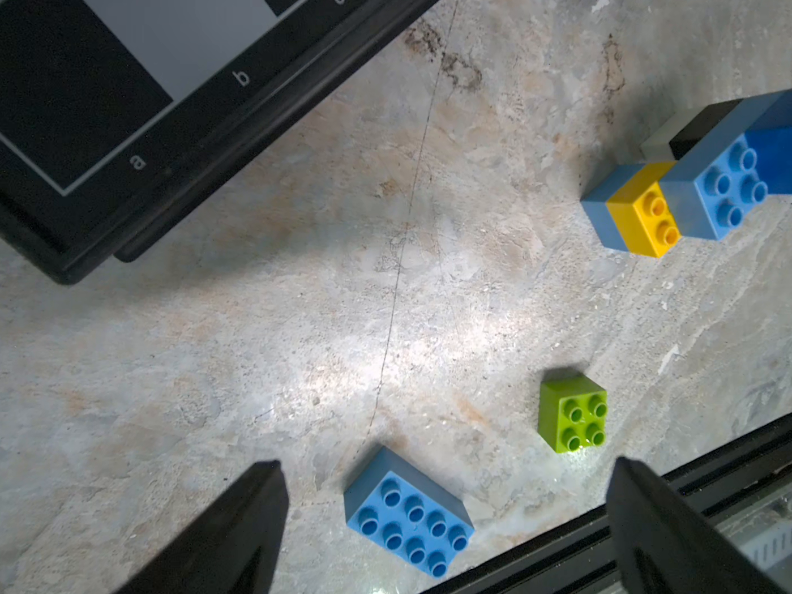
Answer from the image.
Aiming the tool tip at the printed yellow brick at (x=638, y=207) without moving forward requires 9.1 centimetres to the right and 2.9 centimetres up.
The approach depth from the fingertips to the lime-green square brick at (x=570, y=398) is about 9.2 centimetres.
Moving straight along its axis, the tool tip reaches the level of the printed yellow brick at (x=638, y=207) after 10.8 centimetres.
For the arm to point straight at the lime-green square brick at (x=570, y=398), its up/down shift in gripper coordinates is 6.8 centimetres down.
